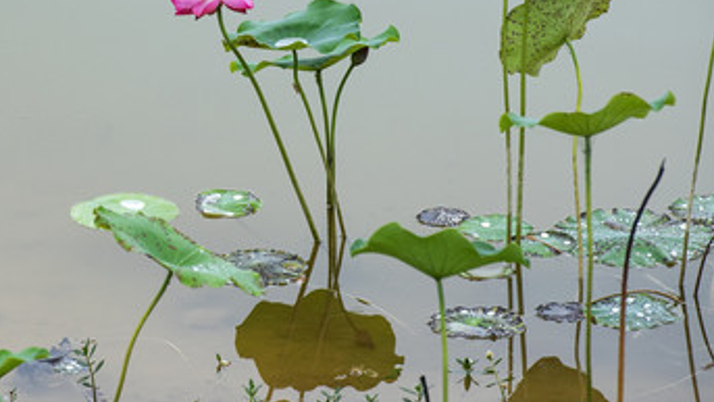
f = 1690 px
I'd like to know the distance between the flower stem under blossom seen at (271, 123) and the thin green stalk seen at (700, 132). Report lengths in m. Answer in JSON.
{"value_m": 0.906}
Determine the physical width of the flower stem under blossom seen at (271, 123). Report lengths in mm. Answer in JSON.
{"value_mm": 9}
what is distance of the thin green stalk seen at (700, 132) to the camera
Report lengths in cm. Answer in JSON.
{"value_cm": 353.6}
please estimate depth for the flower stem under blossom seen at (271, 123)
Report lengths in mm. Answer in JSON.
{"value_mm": 3693}
